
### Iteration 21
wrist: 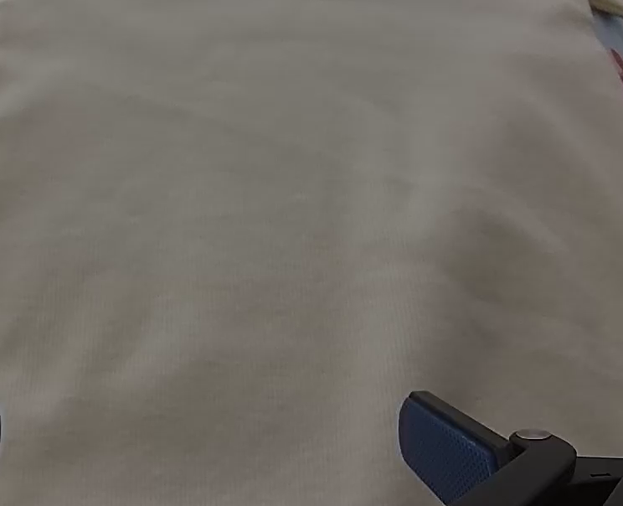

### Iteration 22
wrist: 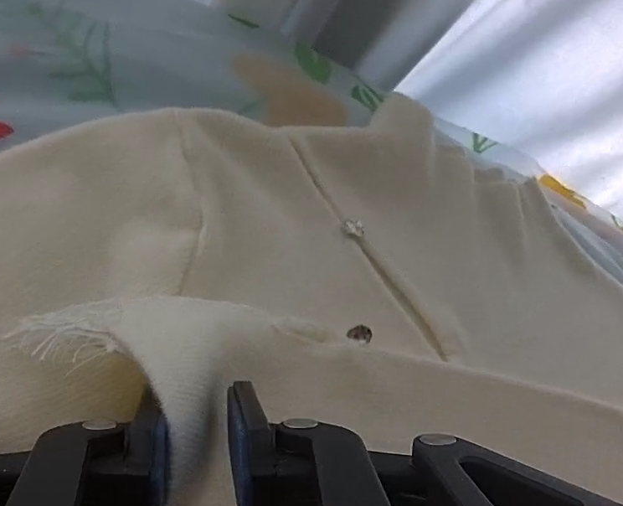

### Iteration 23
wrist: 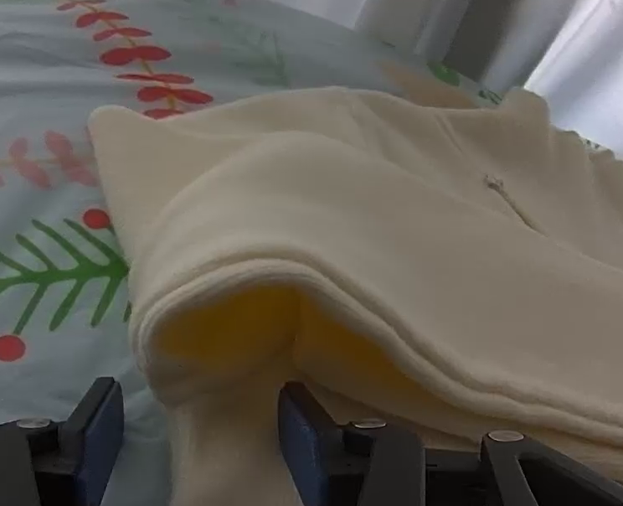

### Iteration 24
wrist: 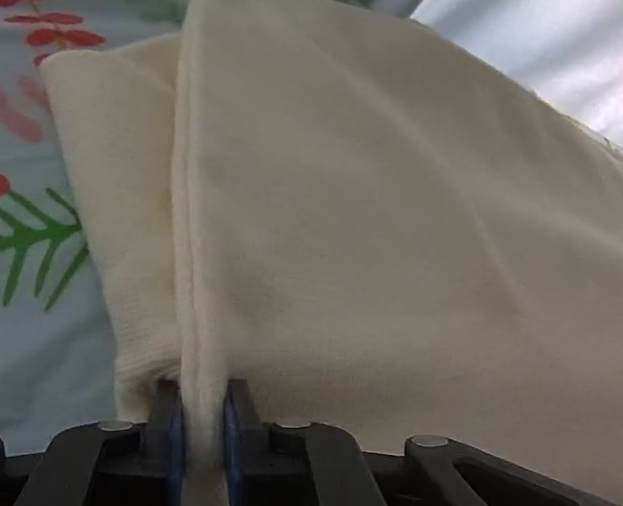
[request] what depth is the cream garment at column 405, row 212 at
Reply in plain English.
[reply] The z-distance from the camera to the cream garment at column 405, row 212 is 9.0 in.
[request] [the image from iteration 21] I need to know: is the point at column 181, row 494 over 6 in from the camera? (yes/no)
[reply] yes
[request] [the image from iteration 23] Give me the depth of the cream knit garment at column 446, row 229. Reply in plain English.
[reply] The camera depth at the cream knit garment at column 446, row 229 is 8.3 in.
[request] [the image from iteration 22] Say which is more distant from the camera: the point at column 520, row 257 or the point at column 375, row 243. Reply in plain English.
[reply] Between the point at column 520, row 257 and the point at column 375, row 243, the greater distance from the camera belongs to the point at column 520, row 257.
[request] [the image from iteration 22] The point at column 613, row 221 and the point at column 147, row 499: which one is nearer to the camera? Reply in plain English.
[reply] In the comparison between the point at column 613, row 221 and the point at column 147, row 499, the closer to the camera is the point at column 147, row 499.
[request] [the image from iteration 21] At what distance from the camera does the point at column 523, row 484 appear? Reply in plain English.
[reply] The distance between the lens and the point at column 523, row 484 is 3.3 in.
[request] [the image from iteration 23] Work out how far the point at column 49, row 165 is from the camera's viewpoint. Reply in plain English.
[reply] The z-distance from the camera to the point at column 49, row 165 is 8.6 in.
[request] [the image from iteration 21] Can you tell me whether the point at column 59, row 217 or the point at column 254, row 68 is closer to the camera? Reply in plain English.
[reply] Looking at the point at column 59, row 217 and the point at column 254, row 68, the camera sits closer to the point at column 59, row 217.
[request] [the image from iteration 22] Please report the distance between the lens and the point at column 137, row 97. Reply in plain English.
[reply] The range from the camera to the point at column 137, row 97 is 9.7 in.
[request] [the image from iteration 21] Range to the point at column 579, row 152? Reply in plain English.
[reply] The point at column 579, row 152 sits 12.4 in from the camera.
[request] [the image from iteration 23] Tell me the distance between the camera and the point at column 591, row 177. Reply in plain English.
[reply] The point at column 591, row 177 is at a depth of 13.7 in.
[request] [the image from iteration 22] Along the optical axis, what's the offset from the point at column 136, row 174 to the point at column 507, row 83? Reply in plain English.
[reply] The distance from the camera to the point at column 507, row 83 exceeds that to the point at column 136, row 174 by 7.7 in.
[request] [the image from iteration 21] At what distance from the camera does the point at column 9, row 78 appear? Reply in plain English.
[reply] The range from the camera to the point at column 9, row 78 is 11.1 in.
